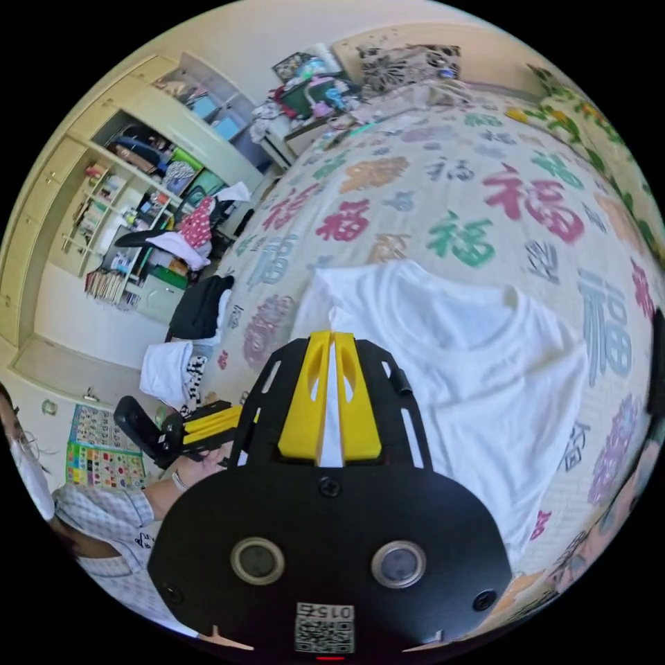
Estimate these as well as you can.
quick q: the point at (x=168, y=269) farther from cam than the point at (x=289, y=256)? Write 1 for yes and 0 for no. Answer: 1
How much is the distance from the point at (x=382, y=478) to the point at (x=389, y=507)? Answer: 0.4 inches
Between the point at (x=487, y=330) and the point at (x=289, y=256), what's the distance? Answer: 14.7 inches
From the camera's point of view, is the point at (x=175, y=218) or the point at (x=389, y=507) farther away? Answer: the point at (x=175, y=218)
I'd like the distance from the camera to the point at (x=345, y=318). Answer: 10.3 inches
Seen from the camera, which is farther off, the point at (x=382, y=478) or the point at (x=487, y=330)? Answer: the point at (x=487, y=330)
